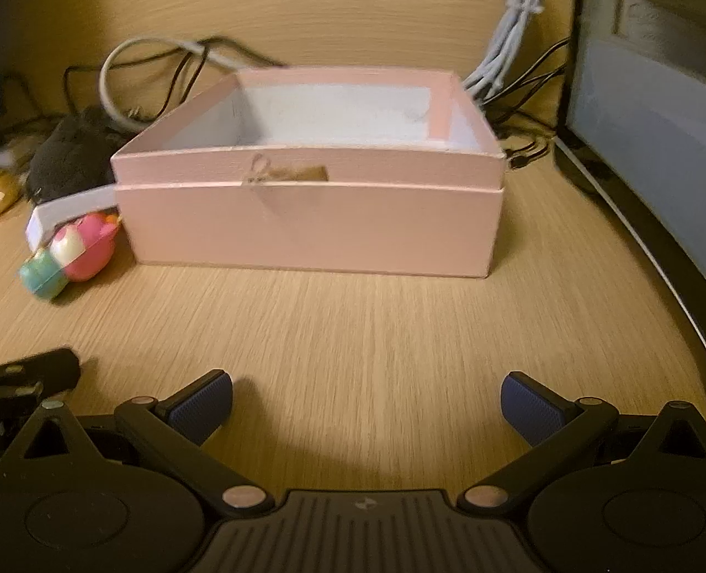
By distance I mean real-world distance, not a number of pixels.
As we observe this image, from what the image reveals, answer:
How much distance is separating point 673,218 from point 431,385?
15.6 centimetres

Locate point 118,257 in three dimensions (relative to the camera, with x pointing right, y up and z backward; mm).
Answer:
(-144, 17, -224)

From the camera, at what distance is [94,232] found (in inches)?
7.46

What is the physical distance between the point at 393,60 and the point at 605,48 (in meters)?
0.204

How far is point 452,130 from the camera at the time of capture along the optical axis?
12.17 inches

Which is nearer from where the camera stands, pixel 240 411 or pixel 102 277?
pixel 240 411

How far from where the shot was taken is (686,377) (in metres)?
0.147

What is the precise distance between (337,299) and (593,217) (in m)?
0.195

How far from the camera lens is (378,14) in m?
0.328

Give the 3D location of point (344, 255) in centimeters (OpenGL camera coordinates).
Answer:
(-0.4, 1.5, -20.3)

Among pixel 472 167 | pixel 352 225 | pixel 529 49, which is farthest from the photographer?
pixel 529 49

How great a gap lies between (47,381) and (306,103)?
29.4 cm

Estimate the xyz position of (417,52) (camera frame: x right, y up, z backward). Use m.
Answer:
(0.060, 0.226, -0.350)

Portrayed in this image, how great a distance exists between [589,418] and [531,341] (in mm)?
101

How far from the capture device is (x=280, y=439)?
0.140m

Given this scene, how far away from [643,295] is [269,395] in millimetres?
203

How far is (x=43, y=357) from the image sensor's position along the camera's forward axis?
0.129 m

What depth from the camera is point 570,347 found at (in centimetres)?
16.8

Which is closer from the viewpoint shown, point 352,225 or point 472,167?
point 472,167

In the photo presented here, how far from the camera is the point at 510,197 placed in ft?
0.892

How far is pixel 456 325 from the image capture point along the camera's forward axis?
18.1 cm

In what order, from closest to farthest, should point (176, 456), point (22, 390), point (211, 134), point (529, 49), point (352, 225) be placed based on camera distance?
1. point (176, 456)
2. point (22, 390)
3. point (352, 225)
4. point (211, 134)
5. point (529, 49)

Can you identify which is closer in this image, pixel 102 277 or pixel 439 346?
pixel 439 346
